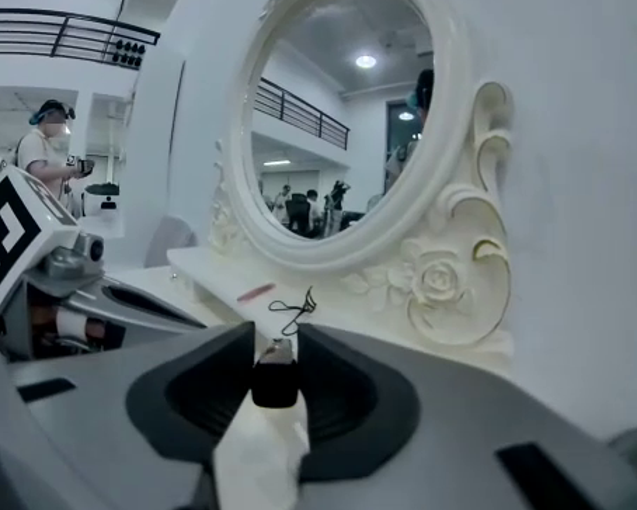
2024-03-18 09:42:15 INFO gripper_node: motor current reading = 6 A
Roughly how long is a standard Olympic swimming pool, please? About 50 metres
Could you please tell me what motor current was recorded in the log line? The recorded motor current was 6 A.
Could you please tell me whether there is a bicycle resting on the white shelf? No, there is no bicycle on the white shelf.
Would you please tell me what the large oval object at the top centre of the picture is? It is a mirror with a decorative white frame.
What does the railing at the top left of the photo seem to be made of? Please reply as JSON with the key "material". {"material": "metal"}
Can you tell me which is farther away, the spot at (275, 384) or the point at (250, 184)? Farther: the point at (250, 184)
